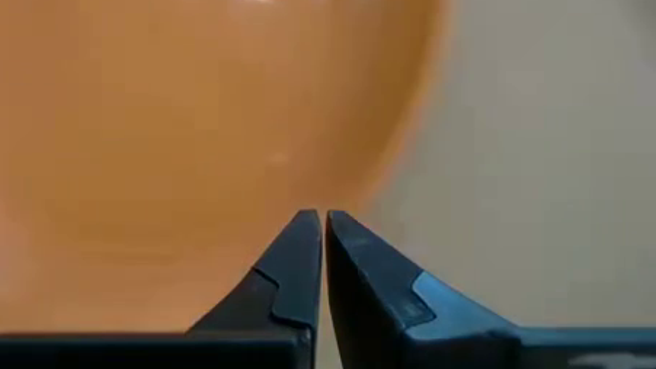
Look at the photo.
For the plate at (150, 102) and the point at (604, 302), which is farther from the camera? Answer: The plate at (150, 102)
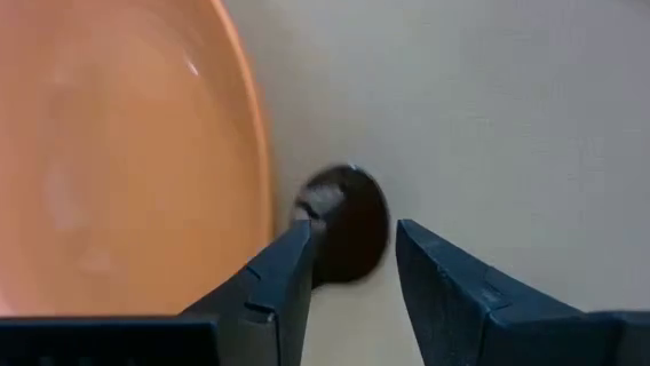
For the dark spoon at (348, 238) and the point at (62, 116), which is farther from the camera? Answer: The point at (62, 116)
